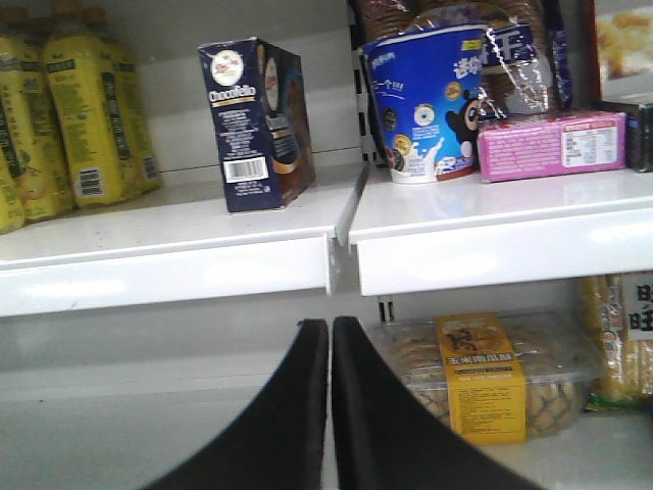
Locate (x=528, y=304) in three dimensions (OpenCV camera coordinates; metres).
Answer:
(0.249, 0.091, 0.633)

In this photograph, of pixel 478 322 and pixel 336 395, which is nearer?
pixel 336 395

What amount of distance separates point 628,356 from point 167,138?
23.31 inches

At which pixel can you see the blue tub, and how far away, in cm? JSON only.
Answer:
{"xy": [429, 103], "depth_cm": 36.4}

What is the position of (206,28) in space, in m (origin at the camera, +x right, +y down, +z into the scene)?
(-0.145, -0.243, 0.601)

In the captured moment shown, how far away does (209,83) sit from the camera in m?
0.352

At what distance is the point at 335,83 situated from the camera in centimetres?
60.0

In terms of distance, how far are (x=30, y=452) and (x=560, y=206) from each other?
0.707 metres

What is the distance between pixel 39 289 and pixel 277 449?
29.8 centimetres

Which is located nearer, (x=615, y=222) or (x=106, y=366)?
(x=615, y=222)

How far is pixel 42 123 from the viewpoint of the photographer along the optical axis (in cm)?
49.9

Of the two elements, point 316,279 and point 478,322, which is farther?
point 478,322

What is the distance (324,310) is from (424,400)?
20.0 cm

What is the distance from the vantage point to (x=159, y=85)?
0.627 m

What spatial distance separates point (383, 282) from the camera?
0.827ft

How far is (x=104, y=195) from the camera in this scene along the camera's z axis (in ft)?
1.753

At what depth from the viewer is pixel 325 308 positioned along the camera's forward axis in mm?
676

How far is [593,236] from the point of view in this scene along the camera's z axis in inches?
9.36
